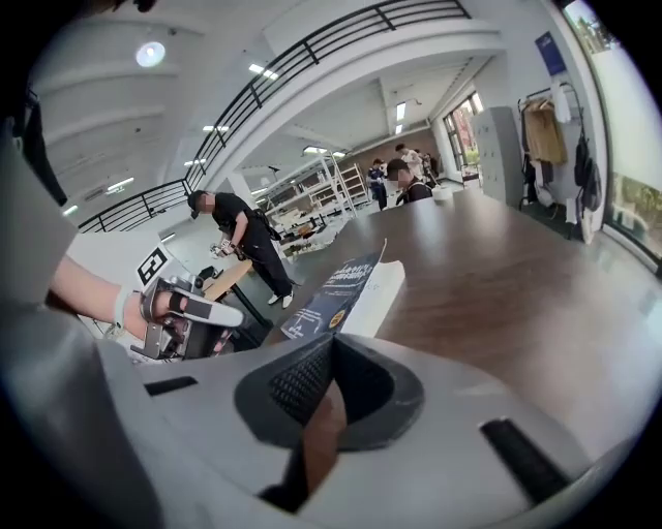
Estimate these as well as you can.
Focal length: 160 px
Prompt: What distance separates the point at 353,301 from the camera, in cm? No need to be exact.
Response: Approximately 25 centimetres.

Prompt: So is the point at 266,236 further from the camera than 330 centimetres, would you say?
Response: No.

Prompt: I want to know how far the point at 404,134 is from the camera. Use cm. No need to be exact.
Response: Approximately 506 centimetres.

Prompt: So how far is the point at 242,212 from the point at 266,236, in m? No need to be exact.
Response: Approximately 0.37 metres.

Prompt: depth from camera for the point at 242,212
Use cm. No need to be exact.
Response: Approximately 146 centimetres.

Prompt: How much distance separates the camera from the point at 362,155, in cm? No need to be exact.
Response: Approximately 585 centimetres.

